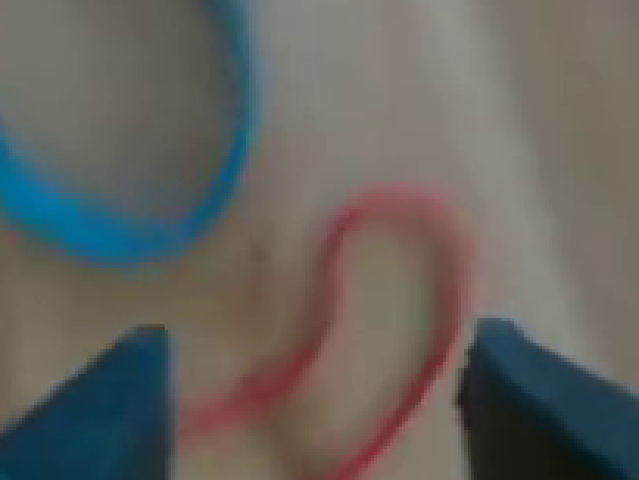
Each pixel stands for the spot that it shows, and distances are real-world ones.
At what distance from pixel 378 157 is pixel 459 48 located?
0.072 feet

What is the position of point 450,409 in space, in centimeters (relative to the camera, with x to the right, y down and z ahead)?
(2.1, 2.7, 16.9)

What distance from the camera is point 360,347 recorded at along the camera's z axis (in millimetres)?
167

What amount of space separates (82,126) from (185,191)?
0.065 feet

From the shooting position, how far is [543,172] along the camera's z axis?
167 millimetres

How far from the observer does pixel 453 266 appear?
167mm

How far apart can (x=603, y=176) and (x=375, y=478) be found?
2.42 inches

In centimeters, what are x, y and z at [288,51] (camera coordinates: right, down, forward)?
(-0.5, -3.1, 16.3)

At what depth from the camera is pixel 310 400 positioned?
167 mm

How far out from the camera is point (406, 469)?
169 mm

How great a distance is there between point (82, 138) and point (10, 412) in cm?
4.7

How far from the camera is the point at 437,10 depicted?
0.539 ft

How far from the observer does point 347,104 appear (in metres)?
0.164

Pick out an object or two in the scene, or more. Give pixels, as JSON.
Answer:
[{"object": "red band", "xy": [459, 294]}]

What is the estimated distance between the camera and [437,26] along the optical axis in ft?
0.539
